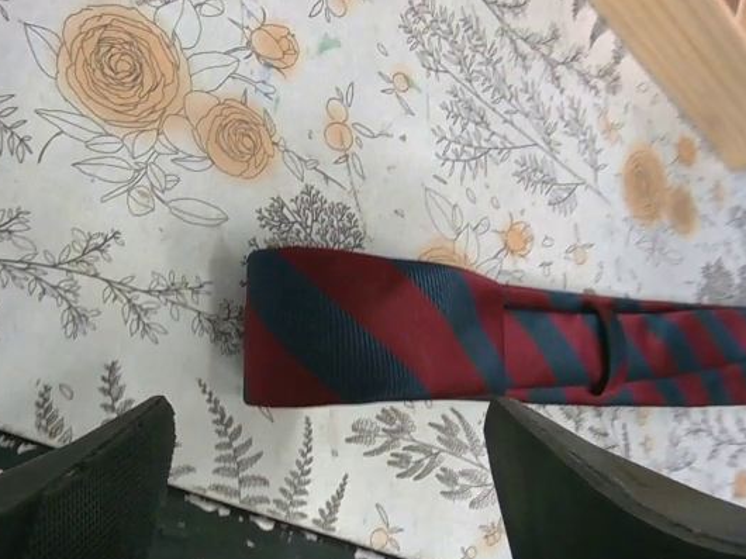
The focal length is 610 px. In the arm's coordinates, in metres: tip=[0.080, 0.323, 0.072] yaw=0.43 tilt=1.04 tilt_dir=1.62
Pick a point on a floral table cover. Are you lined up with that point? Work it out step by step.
Floral table cover: pixel (24, 159)
Going straight down, the gripper lands at: (272, 407)
Offset right in the image: about -0.064 m
Offset up in the image: about 0.071 m
Image right, in the arm's axes = (cos(yaw), sin(yaw)) = (cos(0.43), sin(0.43)) = (0.909, 0.417)
Image up, in the arm's axes = (-sin(yaw), cos(yaw)) = (-0.417, 0.909)
Move = offset right * image right + offset up * image up = -0.064 * (0.909, 0.417) + 0.071 * (-0.417, 0.909) = (-0.088, 0.038) m
Target = tip + move = (0.080, 0.323) + (-0.088, 0.038) = (-0.008, 0.361) m
Length of the move = sqrt((-0.088)^2 + 0.038^2) = 0.096 m
Lined up (within 0.02 m)? 0.096 >= 0.02, so no
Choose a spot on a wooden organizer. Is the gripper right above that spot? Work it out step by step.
Wooden organizer: pixel (734, 51)
Going straight down, the gripper lands at: (272, 407)
Offset right in the image: about 0.265 m
Offset up in the image: about 0.179 m
Image right, in the arm's axes = (cos(yaw), sin(yaw)) = (cos(0.43), sin(0.43)) = (0.909, 0.417)
Image up, in the arm's axes = (-sin(yaw), cos(yaw)) = (-0.417, 0.909)
Move = offset right * image right + offset up * image up = 0.265 * (0.909, 0.417) + 0.179 * (-0.417, 0.909) = (0.166, 0.273) m
Target = tip + move = (0.080, 0.323) + (0.166, 0.273) = (0.246, 0.596) m
Length of the move = sqrt(0.166^2 + 0.273^2) = 0.320 m
Lined up (within 0.02 m)? 0.320 >= 0.02, so no
